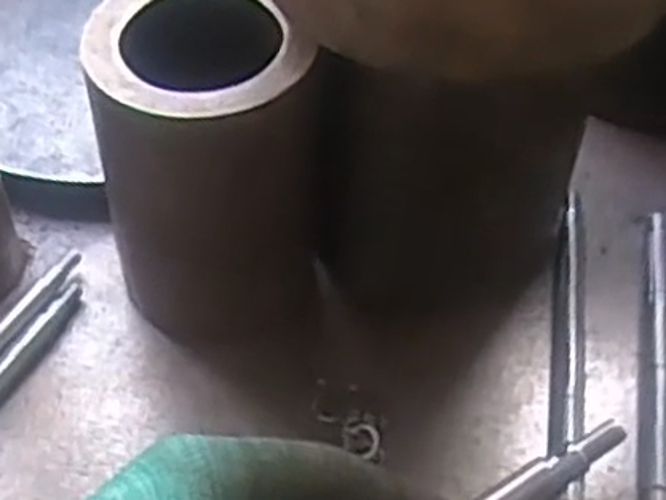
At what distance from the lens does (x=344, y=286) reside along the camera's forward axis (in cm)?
48.0

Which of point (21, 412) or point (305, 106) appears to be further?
point (21, 412)

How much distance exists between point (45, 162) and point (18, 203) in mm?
24

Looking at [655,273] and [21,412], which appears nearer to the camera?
[21,412]

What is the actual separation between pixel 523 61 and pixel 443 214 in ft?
0.347

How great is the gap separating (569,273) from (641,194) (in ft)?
0.236

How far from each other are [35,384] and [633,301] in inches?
10.44

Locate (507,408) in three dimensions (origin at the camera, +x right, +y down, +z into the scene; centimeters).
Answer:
(7.1, 6.5, 43.9)

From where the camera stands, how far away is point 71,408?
431 millimetres

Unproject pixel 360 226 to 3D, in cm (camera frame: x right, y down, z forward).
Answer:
(1.1, -1.0, 44.9)

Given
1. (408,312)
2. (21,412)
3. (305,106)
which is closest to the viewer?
(305,106)

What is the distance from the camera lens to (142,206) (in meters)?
0.407

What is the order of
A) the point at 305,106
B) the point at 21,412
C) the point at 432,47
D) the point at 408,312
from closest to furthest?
the point at 432,47, the point at 305,106, the point at 21,412, the point at 408,312

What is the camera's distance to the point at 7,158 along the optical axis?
1.625 ft

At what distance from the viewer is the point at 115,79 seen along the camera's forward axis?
36.6cm

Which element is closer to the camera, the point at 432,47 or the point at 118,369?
the point at 432,47

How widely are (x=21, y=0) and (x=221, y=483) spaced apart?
382 mm

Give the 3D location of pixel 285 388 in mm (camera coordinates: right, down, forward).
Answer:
(-21, 60, 449)

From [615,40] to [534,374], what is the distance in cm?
15.8

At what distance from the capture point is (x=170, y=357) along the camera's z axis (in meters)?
0.448

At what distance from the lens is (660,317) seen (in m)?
0.465

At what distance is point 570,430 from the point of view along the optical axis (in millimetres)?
427

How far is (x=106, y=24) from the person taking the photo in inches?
15.14
